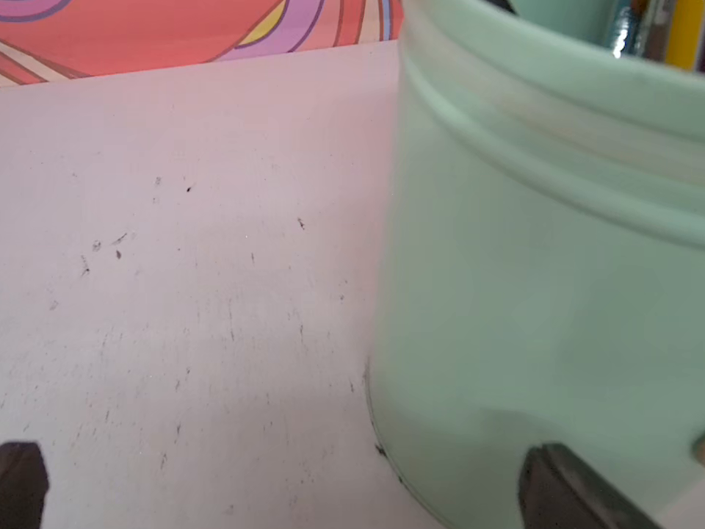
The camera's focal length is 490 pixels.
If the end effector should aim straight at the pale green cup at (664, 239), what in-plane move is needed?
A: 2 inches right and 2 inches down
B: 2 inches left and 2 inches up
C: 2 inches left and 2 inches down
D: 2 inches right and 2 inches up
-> D
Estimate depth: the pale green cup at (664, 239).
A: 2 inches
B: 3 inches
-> B
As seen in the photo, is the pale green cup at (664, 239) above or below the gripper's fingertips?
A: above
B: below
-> A
